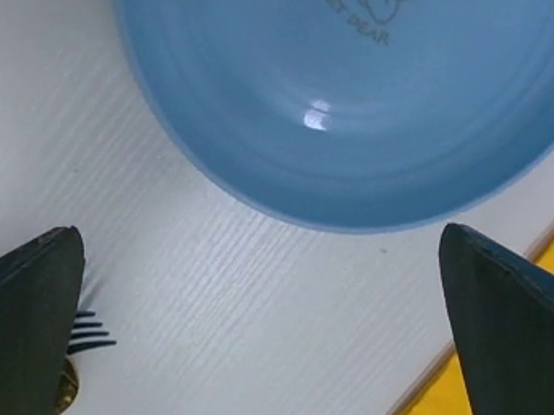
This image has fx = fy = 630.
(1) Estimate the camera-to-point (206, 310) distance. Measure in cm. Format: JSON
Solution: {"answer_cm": 27.1}
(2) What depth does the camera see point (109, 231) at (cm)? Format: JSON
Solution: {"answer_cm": 24.4}
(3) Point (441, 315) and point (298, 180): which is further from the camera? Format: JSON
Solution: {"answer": "point (441, 315)"}
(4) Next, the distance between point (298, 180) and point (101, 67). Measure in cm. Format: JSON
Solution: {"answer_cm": 8.4}
